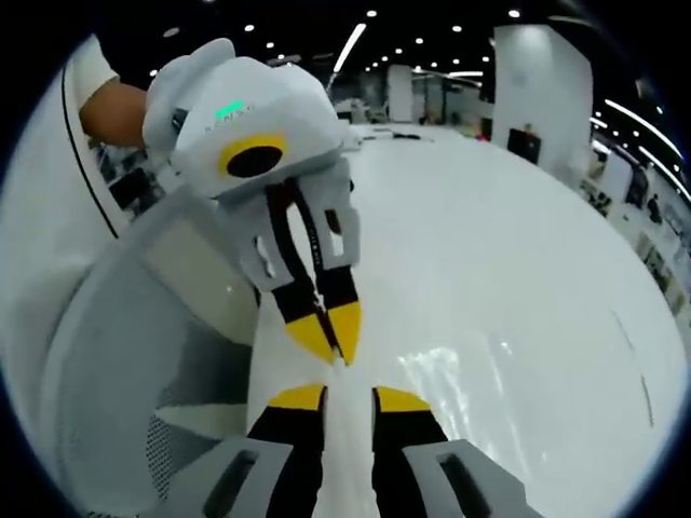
Operator: How far into the scene is the spot at <518, 247>, counting from the camera? Reply in plain English.
Robot: Estimated at 31.4 centimeters.
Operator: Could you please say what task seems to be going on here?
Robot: Someone seems to be using two grippers with yellow tips over a white surface, beside a grey mesh container, though the exact goal isn't clear.
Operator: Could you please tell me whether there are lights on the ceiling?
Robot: Yes, there are many lights on the dark ceiling.
Operator: Quick one: depth of the spot at pixel <363, 315>? Reply in plain English.
Robot: I'd estimate 24.2 centimeters.
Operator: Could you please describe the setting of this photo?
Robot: It is a large indoor room with a dark ceiling, many lights and a long white surface in the foreground.
